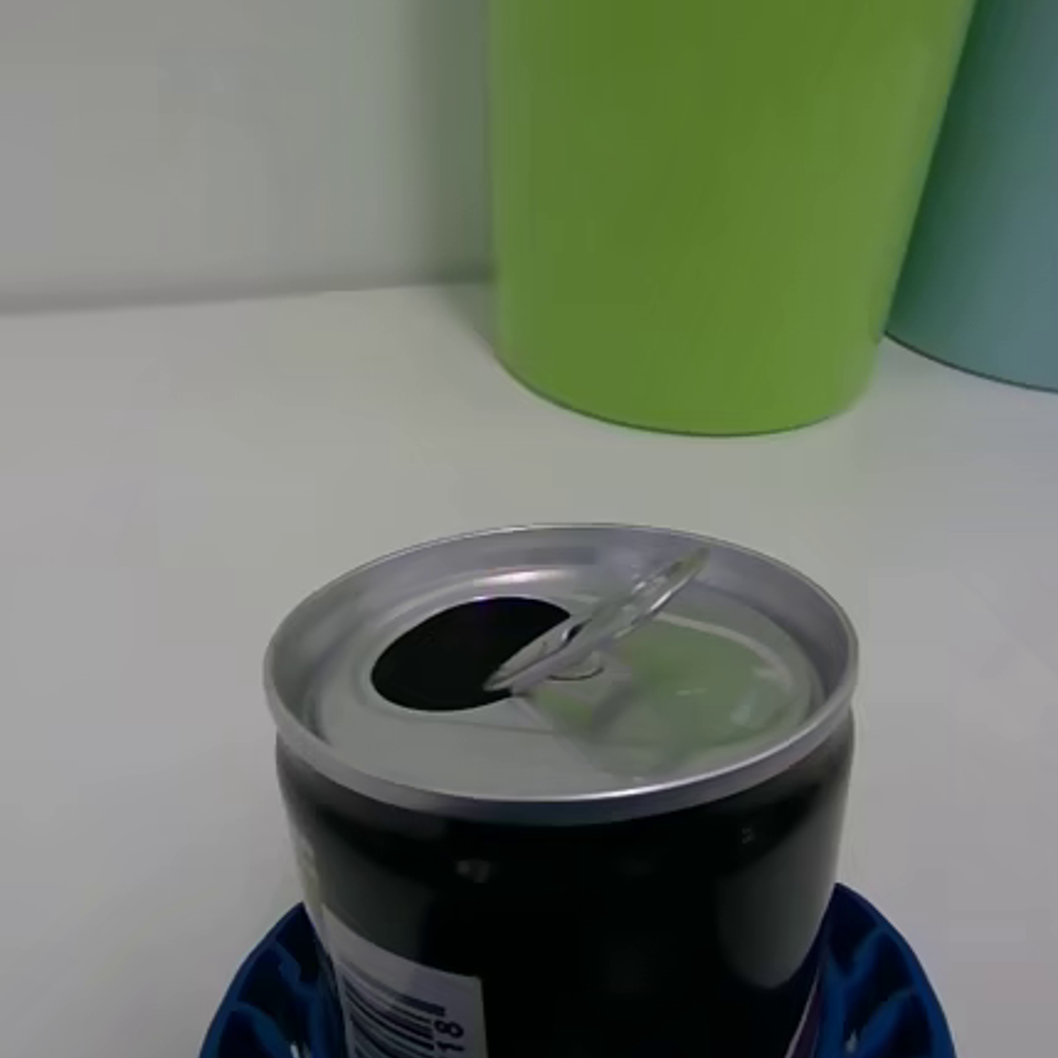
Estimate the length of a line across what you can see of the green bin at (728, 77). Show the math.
True span ~ 14.4 cm
Edge pixels: (489, 107), (943, 107)
Apparent span = 943 - 489 = 454 px
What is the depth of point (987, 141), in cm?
34.2
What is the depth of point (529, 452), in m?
0.319
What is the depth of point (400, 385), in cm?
35.1
